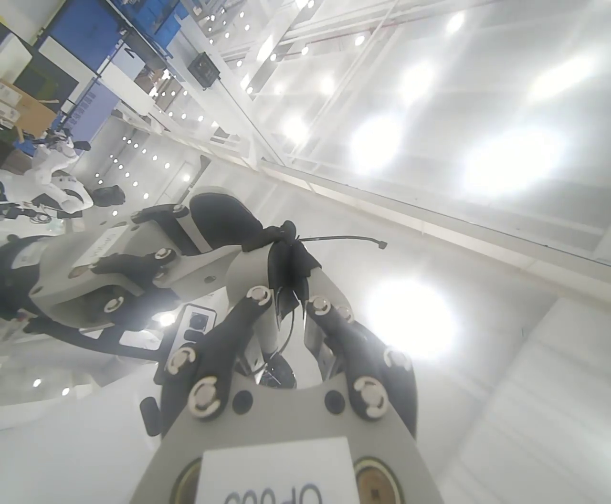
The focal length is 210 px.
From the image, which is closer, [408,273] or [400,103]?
[408,273]

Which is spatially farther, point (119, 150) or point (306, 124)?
point (119, 150)

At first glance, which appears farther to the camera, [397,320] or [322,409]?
[397,320]

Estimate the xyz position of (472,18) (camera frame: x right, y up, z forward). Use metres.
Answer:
(2.692, 3.482, 3.197)

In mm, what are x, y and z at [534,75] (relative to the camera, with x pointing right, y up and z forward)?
(2568, 1867, 2264)

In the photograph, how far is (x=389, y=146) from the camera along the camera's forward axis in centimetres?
283.6

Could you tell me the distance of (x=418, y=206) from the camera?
213.8cm

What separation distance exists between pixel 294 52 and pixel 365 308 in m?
6.423

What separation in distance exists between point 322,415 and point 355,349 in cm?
2.4

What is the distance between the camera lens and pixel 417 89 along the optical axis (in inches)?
118.85

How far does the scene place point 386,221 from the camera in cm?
266.0

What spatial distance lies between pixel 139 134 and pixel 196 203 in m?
8.532

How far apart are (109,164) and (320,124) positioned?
646.6 cm

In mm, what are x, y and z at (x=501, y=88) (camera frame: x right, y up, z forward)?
(2395, 1868, 2448)

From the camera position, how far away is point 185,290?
129 mm

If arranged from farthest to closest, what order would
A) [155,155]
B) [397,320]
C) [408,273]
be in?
[155,155]
[408,273]
[397,320]

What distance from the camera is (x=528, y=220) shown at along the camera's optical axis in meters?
1.715

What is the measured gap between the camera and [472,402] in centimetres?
161.3

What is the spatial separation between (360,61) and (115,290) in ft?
17.220

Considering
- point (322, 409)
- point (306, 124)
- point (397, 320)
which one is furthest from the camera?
point (306, 124)

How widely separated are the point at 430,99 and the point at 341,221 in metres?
2.024

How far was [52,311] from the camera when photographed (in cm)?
11.8

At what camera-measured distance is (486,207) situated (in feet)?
6.297
